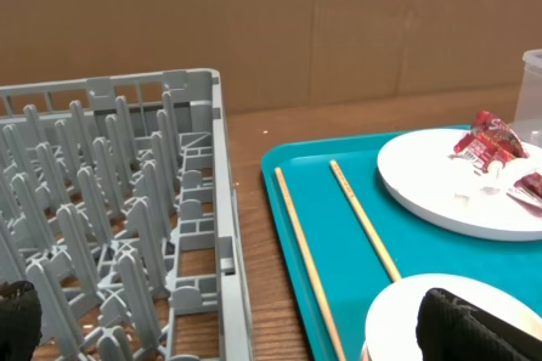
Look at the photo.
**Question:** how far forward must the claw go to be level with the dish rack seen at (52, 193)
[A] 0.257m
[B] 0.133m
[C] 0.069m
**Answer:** [A] 0.257m

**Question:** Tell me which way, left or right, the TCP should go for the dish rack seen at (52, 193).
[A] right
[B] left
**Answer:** [B] left

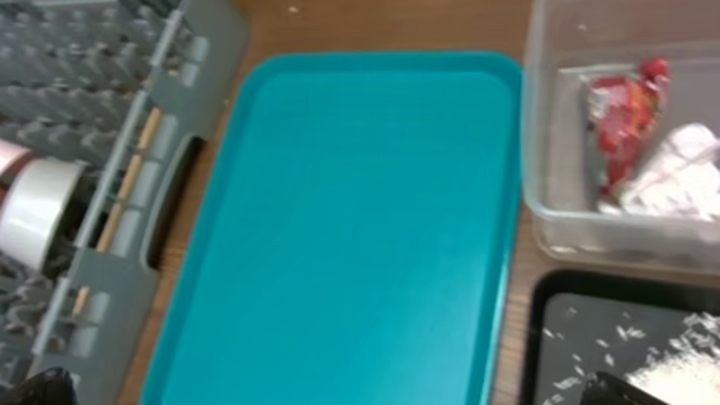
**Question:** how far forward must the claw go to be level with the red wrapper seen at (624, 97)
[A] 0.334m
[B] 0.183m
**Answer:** [A] 0.334m

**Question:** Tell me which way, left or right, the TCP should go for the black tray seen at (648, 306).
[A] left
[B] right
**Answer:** [B] right

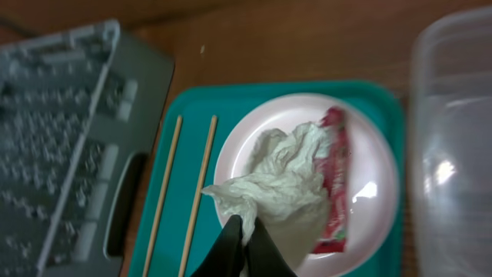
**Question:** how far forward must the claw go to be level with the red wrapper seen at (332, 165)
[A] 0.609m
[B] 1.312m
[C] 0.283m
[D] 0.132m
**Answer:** [D] 0.132m

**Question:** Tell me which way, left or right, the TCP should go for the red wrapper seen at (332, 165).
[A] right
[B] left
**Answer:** [A] right

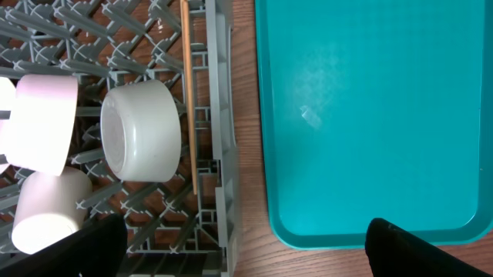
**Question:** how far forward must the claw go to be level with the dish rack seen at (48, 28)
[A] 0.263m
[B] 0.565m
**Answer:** [A] 0.263m

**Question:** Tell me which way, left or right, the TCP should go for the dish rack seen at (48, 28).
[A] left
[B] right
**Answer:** [A] left

